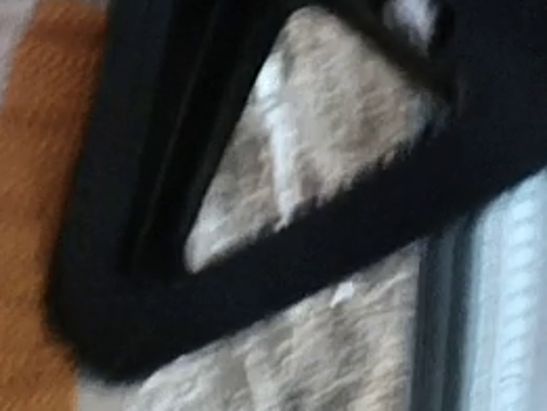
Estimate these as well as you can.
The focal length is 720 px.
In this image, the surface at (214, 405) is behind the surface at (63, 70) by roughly 7 cm.
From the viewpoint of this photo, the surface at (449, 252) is 26 cm away.
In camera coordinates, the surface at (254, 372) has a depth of 17 cm.
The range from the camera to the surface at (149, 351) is 9 cm.
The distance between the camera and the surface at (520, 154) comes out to 7 cm.
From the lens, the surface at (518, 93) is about 7 cm away.
